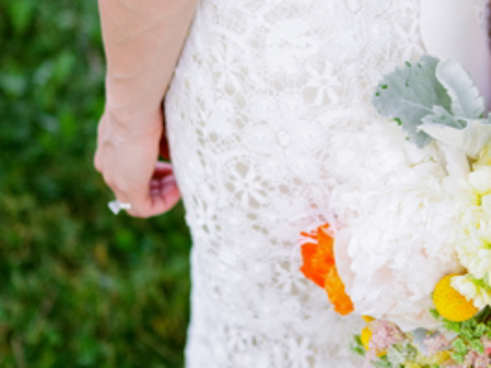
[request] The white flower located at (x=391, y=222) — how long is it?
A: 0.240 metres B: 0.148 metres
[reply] B
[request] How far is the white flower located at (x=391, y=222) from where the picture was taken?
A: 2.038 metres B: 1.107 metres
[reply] B
